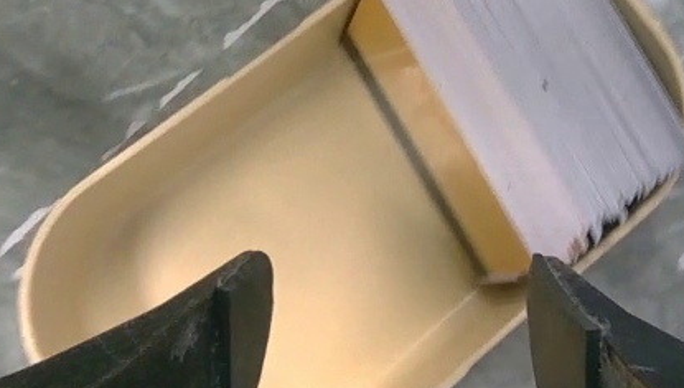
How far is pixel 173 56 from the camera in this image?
23.7 cm

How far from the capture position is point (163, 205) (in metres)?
0.229

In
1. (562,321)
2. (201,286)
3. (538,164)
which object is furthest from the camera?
(538,164)

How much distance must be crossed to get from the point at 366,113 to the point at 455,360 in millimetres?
85

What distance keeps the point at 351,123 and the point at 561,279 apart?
123 millimetres

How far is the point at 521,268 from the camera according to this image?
18.9 cm

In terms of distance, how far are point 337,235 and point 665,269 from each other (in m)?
0.114

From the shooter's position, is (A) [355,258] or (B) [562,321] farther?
(A) [355,258]

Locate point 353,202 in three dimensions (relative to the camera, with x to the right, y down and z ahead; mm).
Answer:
(4, 3, 231)

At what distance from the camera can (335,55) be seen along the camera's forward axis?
23.3 cm

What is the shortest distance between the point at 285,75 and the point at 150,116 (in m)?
0.049

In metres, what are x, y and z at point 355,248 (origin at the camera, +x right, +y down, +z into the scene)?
(0.005, 0.017, 0.230)

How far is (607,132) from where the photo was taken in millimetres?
181

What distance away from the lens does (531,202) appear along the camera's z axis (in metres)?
0.179

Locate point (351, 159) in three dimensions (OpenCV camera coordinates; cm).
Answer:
(0.4, -1.1, 23.3)

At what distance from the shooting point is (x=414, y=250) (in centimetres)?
23.0

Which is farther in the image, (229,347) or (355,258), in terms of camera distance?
(355,258)

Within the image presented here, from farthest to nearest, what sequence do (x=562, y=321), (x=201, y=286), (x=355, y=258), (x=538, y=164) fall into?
(x=355, y=258) > (x=538, y=164) > (x=201, y=286) > (x=562, y=321)

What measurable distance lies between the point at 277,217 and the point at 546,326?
123mm

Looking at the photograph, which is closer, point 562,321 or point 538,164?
point 562,321

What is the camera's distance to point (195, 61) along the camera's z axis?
9.35 inches

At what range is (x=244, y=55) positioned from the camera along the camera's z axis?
9.38 inches

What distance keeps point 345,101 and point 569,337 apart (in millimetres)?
145
